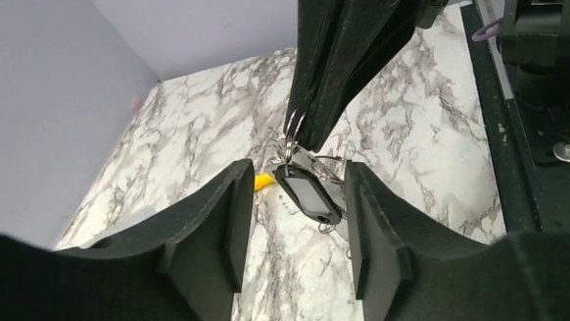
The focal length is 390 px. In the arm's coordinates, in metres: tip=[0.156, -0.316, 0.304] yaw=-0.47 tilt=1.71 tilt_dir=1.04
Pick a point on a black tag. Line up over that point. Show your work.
Black tag: pixel (308, 195)
Going straight down, the gripper lands: below the picture
Offset right in the picture ≈ -0.009 m
Offset up in the picture ≈ 0.012 m
Picture right, in the arm's axes = (cos(yaw), sin(yaw)) = (cos(-0.47), sin(-0.47)) = (0.892, -0.453)
Picture up, in the arm's axes = (-sin(yaw), cos(yaw)) = (0.453, 0.892)
Move = offset right · picture right + offset up · picture up = -0.009 · (0.892, -0.453) + 0.012 · (0.453, 0.892) = (-0.003, 0.015) m
Target = tip + move = (0.156, -0.316) + (-0.003, 0.015) = (0.153, -0.301) m
Length of the move = √((-0.003)² + 0.015²) = 0.015 m
Lined up before moving (within 0.02 m)? 0.015 < 0.02, so yes
